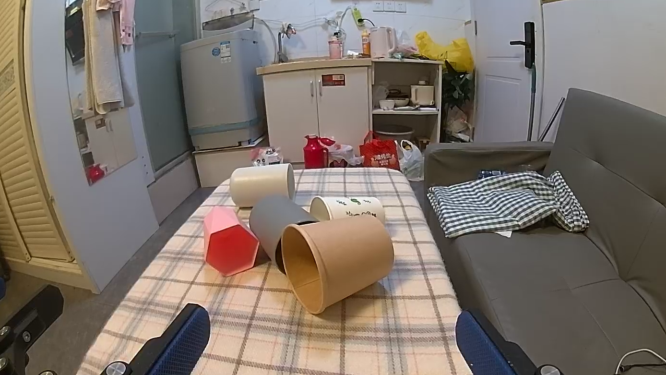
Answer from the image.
Q1. Is `depth(the brown paper cup at [338, 258]) - depth(the white cylindrical cup at [253, 184])` negative or positive?
a. negative b. positive
A1. a. negative

Q2. Would the camera flash's light be weaker by the time it reached the white cylindrical cup at [253, 184] than at the brown paper cup at [338, 258]?
a. no b. yes
A2. b. yes

